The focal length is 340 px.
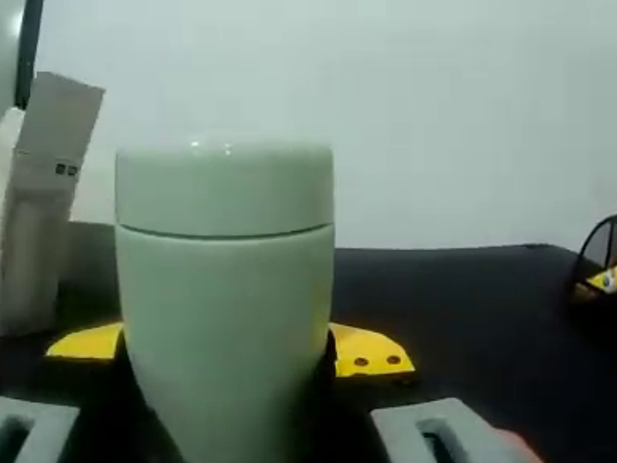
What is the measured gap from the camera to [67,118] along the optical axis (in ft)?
0.62

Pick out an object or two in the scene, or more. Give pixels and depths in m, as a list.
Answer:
- box [31,209]: 0.187 m
- black table [488,301]: 0.351 m
- cup [225,341]: 0.071 m

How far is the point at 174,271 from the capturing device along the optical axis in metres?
0.07

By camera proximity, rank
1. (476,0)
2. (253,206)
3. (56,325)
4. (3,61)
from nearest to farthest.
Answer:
1. (253,206)
2. (56,325)
3. (476,0)
4. (3,61)

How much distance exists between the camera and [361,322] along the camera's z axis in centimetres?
33.2

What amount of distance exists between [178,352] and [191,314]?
0.040 feet

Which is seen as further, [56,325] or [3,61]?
[3,61]

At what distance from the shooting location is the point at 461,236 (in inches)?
22.77

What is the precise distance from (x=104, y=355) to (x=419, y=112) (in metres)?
0.59

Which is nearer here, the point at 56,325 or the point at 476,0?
the point at 56,325

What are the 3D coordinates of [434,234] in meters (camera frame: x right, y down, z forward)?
(0.234, 0.013, 0.589)

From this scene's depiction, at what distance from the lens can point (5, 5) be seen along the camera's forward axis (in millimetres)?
525

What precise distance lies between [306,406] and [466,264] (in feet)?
1.54

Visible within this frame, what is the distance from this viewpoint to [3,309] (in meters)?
0.19

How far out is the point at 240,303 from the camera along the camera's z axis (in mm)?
69

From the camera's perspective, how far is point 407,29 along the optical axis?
0.52 m

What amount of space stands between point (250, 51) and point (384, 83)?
0.878ft

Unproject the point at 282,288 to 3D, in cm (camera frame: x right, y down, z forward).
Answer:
(-0.5, 1.3, 7.3)
